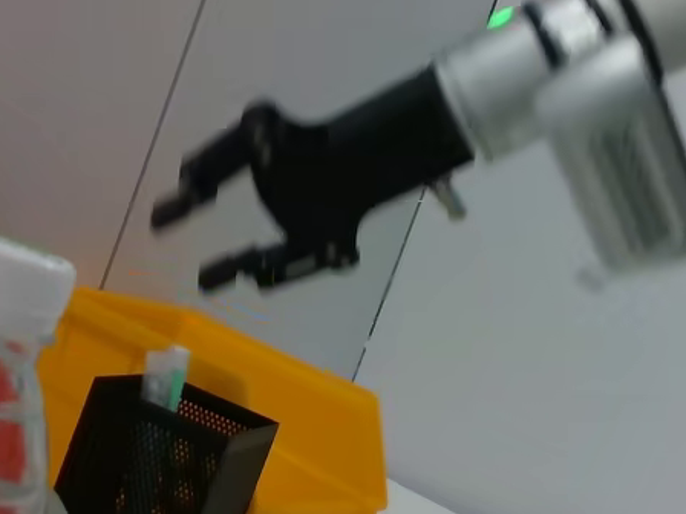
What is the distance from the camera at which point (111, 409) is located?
1.381 feet

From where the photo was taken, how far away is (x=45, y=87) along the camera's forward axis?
0.567 meters

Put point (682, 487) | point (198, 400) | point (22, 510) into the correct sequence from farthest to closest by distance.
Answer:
point (682, 487), point (198, 400), point (22, 510)

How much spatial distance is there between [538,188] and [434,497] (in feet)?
1.103

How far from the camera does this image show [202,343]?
68.5cm

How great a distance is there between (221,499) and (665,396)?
0.579 metres

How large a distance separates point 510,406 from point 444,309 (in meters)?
0.122

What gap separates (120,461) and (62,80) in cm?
26.2

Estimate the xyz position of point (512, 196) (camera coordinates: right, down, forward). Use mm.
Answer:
(175, -62, 964)

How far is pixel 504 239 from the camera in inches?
37.87

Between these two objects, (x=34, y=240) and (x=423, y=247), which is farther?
(x=423, y=247)

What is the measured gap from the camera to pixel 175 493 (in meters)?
0.410

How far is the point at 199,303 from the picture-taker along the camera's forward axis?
74.6 centimetres

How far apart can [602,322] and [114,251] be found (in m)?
0.490

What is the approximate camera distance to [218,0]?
662 millimetres

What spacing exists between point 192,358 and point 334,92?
365 mm

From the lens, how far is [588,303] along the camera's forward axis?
91.6cm

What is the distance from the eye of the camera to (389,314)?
39.53 inches

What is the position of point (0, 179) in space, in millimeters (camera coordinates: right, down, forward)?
(-201, -45, 560)

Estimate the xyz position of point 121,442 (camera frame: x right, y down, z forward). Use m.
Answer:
(-0.099, 0.084, 0.418)

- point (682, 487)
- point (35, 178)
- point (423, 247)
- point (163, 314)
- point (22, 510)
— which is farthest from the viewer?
point (423, 247)

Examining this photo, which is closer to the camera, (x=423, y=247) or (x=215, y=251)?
(x=215, y=251)

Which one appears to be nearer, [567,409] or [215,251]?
[215,251]
